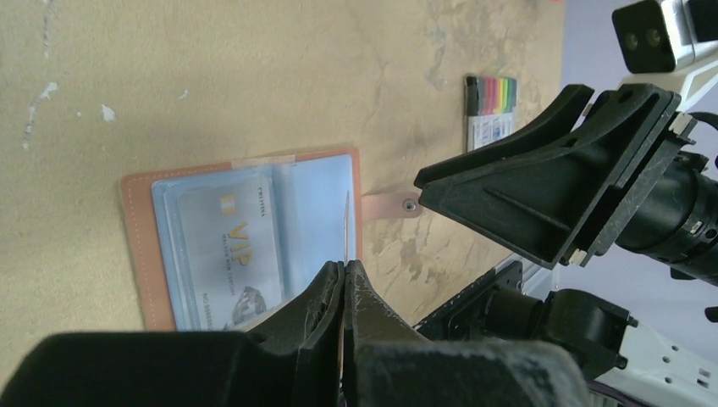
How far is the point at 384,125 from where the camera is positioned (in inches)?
11.99

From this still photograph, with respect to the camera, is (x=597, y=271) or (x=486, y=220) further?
(x=597, y=271)

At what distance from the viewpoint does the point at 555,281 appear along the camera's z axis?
0.691 metres

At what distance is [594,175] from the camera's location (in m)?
0.185

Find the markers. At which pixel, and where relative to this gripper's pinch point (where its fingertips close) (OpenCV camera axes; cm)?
(490, 102), offset (14.6, -14.0, 24.9)

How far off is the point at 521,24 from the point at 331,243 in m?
0.389

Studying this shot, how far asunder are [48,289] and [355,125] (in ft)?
0.675

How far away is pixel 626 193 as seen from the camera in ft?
0.599

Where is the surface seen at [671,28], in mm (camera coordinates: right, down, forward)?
(156, -90, 183)

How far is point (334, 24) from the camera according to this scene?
0.254m

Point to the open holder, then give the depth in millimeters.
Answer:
(150,253), 189 millimeters

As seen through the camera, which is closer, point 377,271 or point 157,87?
point 157,87

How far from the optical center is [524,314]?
0.430 metres

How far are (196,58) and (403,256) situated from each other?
238 mm

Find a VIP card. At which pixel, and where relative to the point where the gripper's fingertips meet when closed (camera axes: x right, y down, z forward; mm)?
[232,253], offset (-70, 2, 65)

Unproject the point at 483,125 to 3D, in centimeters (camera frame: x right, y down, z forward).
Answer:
(13.2, -8.9, 40.0)

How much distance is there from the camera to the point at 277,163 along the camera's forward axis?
234 millimetres

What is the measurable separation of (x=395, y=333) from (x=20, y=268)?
174 millimetres

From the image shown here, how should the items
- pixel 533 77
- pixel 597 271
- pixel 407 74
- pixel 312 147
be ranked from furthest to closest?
pixel 597 271 → pixel 533 77 → pixel 407 74 → pixel 312 147

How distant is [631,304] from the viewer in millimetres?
620
